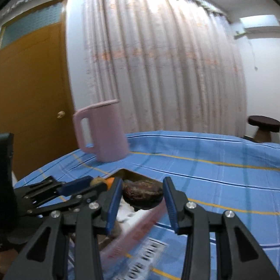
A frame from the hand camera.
Operator: As seen in the photo, which lies farther from the camera: the surface at (x=56, y=216) or the dark wrinkled fruit at (x=142, y=192)?
Robot: The dark wrinkled fruit at (x=142, y=192)
Operator: Compute the depth of the surface at (x=240, y=123) in camera coordinates. Answer in cm.
Robot: 183.4 cm
Operator: Is the surface at (x=134, y=47) more distant from the camera than 200 cm? (yes/no)
Robot: No
Operator: What margin of depth does the surface at (x=96, y=47) have over the surface at (x=140, y=149)? Answer in cm.
Robot: 33.4 cm
Operator: what is distance between the surface at (x=140, y=149) and the dark wrinkled fruit at (x=142, y=192)
Answer in cm.
Robot: 40.7 cm
Operator: Depth to the surface at (x=209, y=108), please. Answer in cm.
Robot: 145.5 cm
Operator: Camera-to-surface at (x=74, y=93) range? Answer in cm.
Robot: 98.6 cm
Operator: distance from the surface at (x=96, y=47) to the surface at (x=209, y=108)? Answer in cm.
Robot: 141.5 cm
